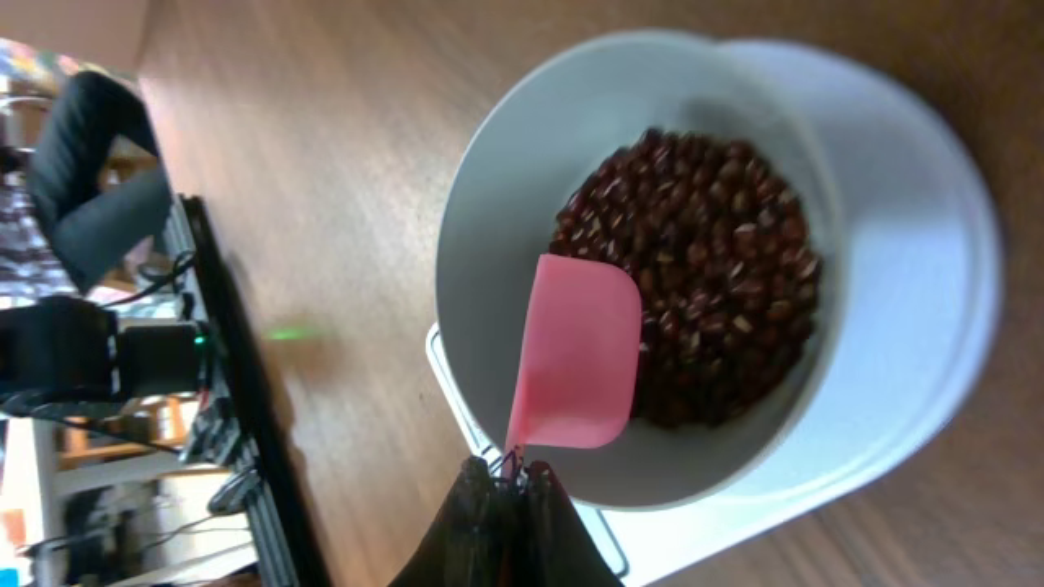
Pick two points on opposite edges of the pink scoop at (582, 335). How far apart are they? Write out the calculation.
Actual span ~ 4.2 cm
Edges: (565, 445), (594, 263)
Apparent span = sqrt((594 - 565)**2 + (445 - 263)**2) = 184 px
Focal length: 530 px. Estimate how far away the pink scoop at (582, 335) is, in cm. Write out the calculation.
Depth = focal length * actual span / apparent span = 530 * 4.2 / 184 = 12.1 cm
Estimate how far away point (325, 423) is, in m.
0.40
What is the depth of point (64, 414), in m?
0.40
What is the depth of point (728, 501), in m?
0.17
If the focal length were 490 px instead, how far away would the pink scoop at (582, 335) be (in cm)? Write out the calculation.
Depth = focal length * actual span / apparent span = 490 * 4.2 / 184 = 11.2 cm
